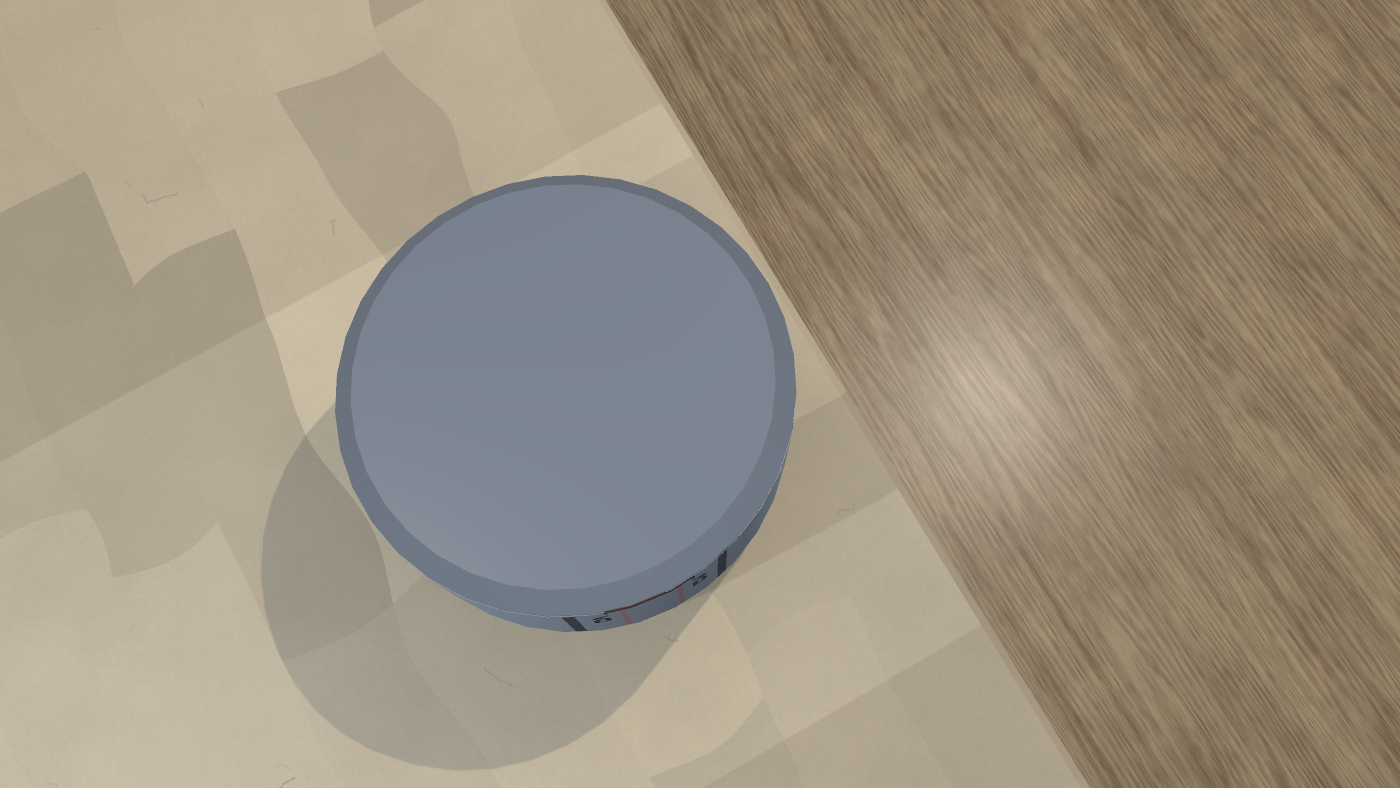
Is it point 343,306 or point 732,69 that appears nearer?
point 343,306

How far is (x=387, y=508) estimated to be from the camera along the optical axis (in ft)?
0.696

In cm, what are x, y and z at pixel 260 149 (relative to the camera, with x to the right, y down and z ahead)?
(-9.9, -5.5, 27.2)

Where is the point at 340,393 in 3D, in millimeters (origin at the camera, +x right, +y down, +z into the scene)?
(-66, 0, 221)

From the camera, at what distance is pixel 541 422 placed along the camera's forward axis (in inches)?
8.51

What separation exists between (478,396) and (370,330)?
24 millimetres

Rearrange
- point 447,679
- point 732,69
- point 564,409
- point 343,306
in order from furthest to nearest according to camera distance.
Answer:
point 732,69, point 343,306, point 447,679, point 564,409

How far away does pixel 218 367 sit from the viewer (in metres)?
0.257

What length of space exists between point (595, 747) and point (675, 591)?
4.0 centimetres

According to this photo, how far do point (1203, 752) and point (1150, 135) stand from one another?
588mm

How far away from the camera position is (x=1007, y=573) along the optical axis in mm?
1075

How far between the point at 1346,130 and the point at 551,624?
48.08 inches

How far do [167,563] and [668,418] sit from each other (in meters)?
0.110

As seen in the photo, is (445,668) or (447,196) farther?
(447,196)

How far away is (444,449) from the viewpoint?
8.47 inches

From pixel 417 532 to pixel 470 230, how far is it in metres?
0.058

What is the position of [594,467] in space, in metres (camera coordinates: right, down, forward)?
(-0.019, 0.013, 0.214)

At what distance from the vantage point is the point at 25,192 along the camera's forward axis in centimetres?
27.0

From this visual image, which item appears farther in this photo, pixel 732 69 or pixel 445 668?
pixel 732 69

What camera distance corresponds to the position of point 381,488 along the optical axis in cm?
21.3

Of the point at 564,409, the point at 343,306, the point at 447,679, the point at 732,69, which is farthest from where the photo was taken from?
the point at 732,69

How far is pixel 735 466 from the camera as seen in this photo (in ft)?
0.701

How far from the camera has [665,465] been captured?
21.4cm
